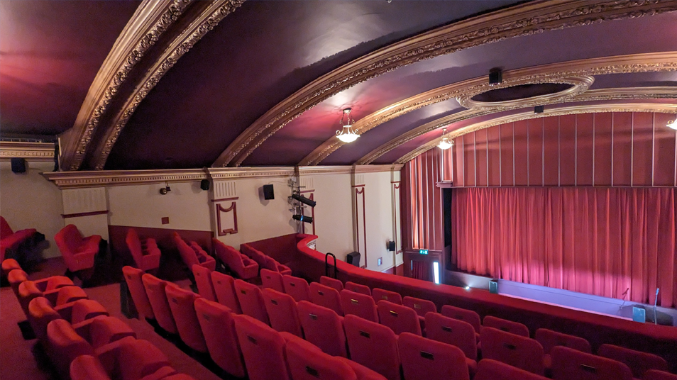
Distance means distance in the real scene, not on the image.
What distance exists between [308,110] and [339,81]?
94cm

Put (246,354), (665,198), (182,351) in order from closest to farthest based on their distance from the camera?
1. (246,354)
2. (182,351)
3. (665,198)

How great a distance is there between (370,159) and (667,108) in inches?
250

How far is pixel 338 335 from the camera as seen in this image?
86.4 inches

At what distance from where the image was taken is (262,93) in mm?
4031

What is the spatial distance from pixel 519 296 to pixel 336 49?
27.9ft

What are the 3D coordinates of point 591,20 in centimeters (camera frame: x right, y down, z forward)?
(220, -147, 263)

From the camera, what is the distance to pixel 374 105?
5332 millimetres

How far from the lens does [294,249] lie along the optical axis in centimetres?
746

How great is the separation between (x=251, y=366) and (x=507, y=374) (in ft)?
4.58

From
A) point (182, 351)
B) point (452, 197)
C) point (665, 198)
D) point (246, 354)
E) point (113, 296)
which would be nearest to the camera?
point (246, 354)

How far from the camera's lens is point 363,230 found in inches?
359

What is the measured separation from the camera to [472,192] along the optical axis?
30.0 ft

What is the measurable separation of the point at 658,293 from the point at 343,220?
746 cm

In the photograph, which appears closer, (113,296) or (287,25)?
(287,25)

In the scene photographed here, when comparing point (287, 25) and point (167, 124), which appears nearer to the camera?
point (287, 25)

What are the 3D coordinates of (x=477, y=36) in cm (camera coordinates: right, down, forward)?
(138, -152, 301)

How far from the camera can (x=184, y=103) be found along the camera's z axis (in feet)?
12.3

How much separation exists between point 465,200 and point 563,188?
245cm

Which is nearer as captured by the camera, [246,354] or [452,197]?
[246,354]

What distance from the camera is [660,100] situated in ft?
19.5

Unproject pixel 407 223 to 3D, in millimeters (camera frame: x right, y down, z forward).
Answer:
(2360, 1150, 10359)

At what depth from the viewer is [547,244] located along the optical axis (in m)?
8.12
